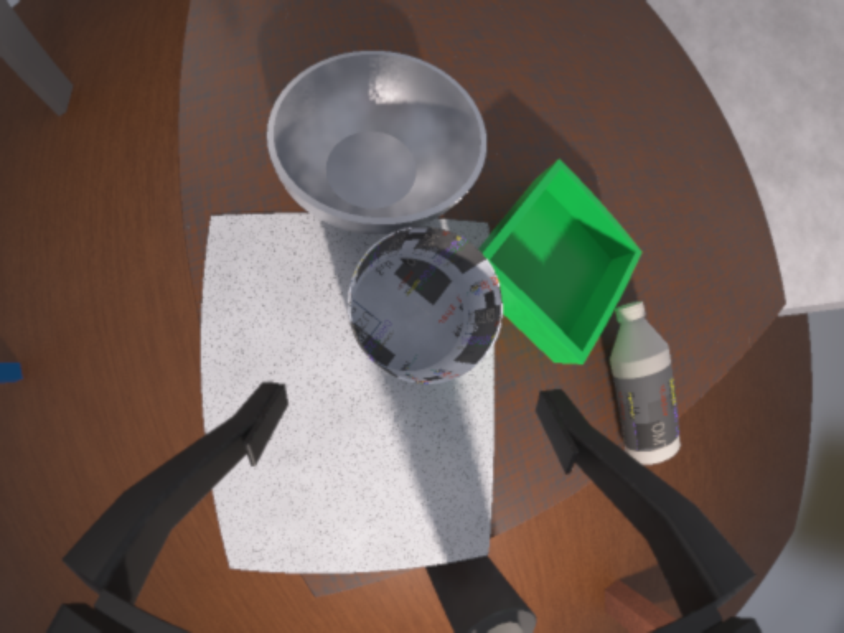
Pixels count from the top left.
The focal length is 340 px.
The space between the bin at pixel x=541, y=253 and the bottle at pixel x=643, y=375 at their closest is 1.5 centimetres.
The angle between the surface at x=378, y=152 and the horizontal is 0°.
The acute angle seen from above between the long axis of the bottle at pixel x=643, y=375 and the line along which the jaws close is 72°.
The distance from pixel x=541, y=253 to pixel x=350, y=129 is 21.1 centimetres.
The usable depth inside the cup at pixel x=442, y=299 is 6.8 centimetres.
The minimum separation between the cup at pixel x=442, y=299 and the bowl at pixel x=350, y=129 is 0.5 centimetres.
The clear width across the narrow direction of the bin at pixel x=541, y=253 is 11.1 centimetres.
